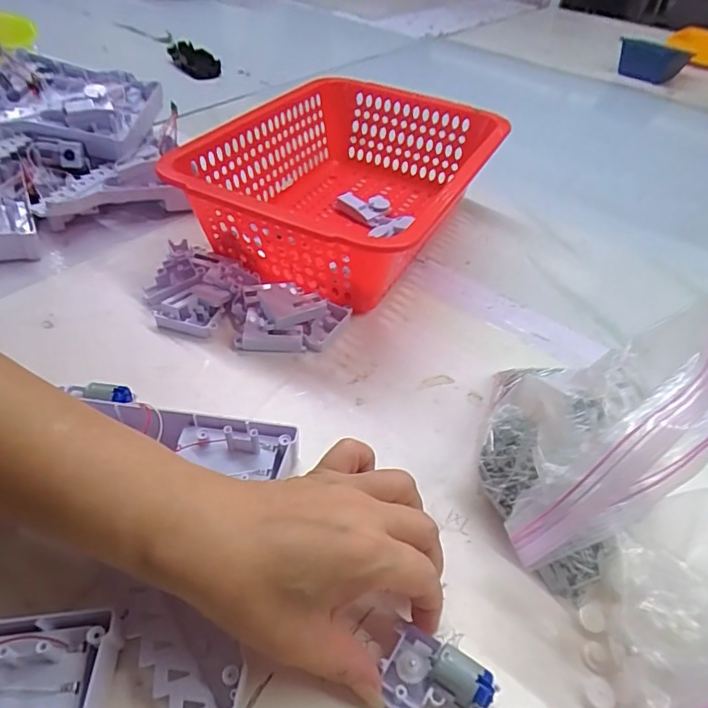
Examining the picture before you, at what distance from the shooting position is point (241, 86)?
90.6cm

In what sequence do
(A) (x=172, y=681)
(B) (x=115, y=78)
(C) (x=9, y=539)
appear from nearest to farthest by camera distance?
(A) (x=172, y=681) → (C) (x=9, y=539) → (B) (x=115, y=78)

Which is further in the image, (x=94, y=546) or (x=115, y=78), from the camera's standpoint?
(x=115, y=78)

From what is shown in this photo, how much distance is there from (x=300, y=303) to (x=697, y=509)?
0.281m

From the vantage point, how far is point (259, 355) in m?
0.392

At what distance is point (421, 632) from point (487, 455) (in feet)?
0.351

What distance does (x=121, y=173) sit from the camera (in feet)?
1.642

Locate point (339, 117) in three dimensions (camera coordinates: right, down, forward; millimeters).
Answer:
(-17, -275, 597)

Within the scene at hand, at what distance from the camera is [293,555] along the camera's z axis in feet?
0.680

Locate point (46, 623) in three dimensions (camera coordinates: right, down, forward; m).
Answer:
(-0.136, 0.119, 0.227)

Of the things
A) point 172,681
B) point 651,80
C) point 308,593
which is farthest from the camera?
point 651,80

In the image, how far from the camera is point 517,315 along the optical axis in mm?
445

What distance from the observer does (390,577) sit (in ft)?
0.712

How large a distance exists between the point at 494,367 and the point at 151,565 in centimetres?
27.6

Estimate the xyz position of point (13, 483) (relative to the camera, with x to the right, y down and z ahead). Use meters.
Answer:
(-0.140, 0.053, 0.210)

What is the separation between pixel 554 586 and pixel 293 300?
0.264 meters

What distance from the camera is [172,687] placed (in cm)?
22.7

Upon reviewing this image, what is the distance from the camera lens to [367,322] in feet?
1.395

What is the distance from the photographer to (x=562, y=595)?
10.78 inches

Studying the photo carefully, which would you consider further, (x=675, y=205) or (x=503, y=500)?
(x=675, y=205)

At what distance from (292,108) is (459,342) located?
1.047ft

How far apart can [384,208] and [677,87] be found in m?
0.773

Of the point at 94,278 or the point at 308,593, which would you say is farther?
the point at 94,278
